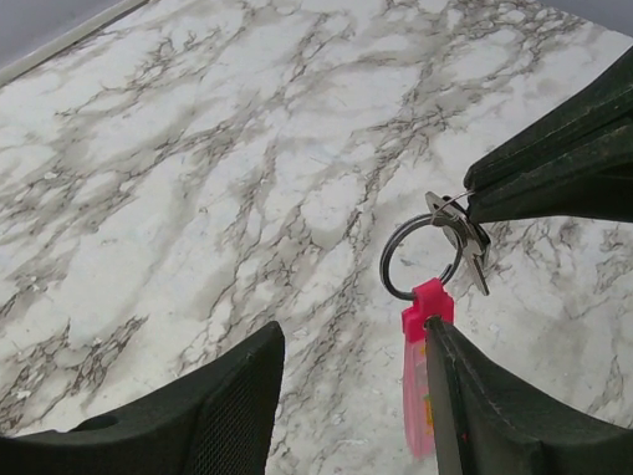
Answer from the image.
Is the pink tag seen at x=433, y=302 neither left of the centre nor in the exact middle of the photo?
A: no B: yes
B
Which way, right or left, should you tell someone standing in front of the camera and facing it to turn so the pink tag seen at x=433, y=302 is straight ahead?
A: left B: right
A
